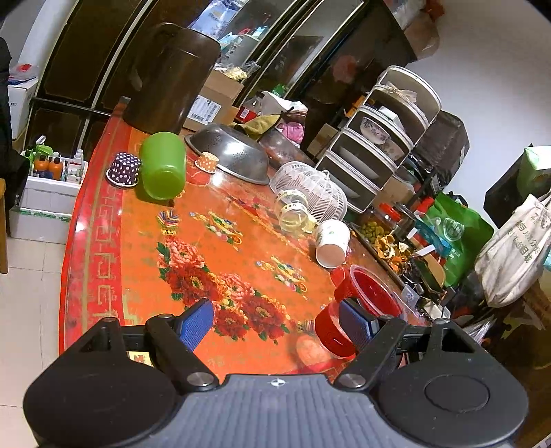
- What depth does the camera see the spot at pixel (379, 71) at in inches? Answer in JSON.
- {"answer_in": 53.5}
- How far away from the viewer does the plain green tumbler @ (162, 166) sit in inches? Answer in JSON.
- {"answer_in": 11.2}
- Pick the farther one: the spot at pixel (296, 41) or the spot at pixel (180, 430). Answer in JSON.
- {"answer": "spot at pixel (296, 41)"}
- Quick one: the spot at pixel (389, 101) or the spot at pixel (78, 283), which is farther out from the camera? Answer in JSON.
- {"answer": "spot at pixel (389, 101)"}
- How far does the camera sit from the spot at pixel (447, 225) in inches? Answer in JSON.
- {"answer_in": 40.3}
